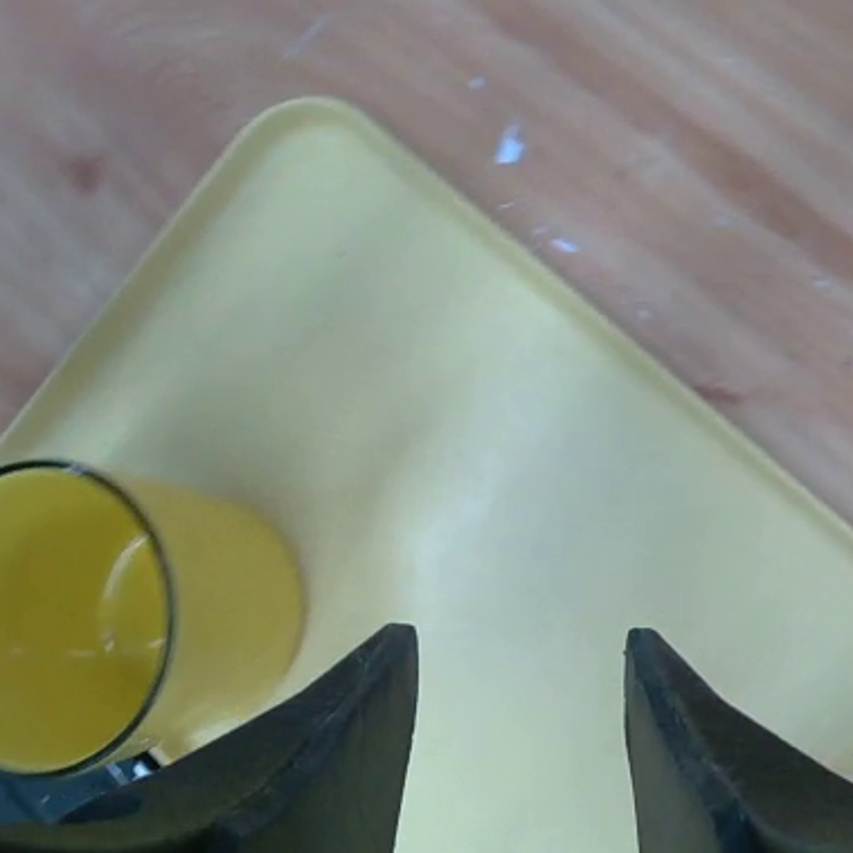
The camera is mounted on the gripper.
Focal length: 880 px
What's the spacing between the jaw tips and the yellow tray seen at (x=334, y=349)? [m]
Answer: 0.204
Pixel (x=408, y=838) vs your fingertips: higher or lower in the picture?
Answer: lower
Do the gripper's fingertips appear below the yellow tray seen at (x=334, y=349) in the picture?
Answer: yes
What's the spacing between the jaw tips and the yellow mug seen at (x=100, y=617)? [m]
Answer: 0.232
